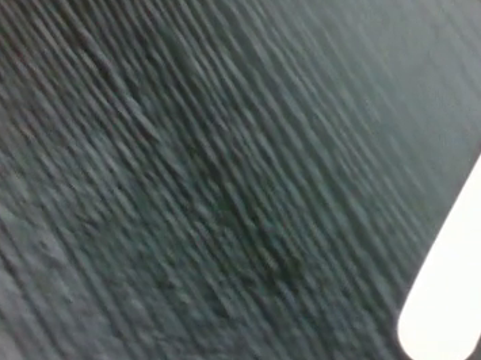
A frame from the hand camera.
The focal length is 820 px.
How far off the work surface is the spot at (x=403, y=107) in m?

About 0.000 m

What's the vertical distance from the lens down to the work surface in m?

About 0.246 m

